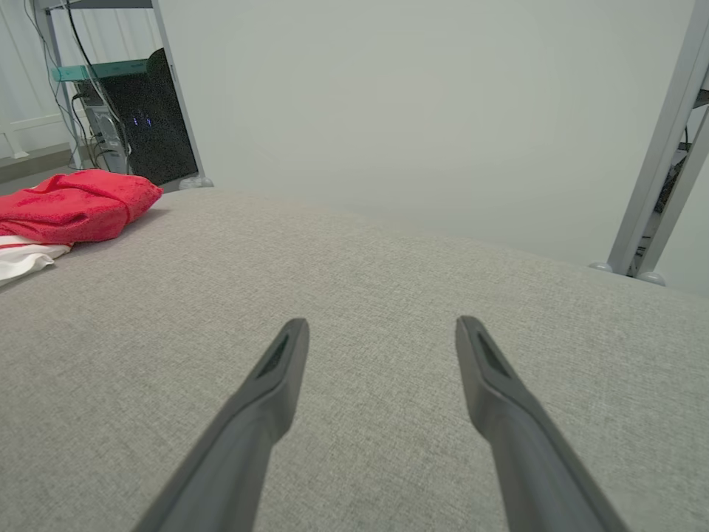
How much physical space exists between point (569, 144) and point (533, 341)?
0.419 meters

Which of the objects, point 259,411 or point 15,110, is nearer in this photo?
point 259,411

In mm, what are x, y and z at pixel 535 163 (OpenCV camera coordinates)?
(274, -155, 548)

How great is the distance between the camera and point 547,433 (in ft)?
0.212

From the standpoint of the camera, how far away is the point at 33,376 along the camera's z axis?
0.721ft

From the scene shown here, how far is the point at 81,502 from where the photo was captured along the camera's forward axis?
6.00 inches

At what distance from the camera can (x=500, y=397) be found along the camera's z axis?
0.074 m

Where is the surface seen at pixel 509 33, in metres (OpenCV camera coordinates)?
(0.211, -0.315, 0.499)

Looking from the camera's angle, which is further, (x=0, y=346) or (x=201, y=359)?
(x=0, y=346)

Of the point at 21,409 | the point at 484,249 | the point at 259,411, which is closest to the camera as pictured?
the point at 259,411

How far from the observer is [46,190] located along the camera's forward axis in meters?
0.381

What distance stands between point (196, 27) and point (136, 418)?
0.875 meters

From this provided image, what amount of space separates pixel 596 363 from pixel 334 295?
0.569ft

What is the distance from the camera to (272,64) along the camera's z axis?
29.12 inches

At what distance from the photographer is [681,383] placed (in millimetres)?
181

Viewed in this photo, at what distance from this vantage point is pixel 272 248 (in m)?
0.347

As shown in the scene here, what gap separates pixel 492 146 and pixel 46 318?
0.580m
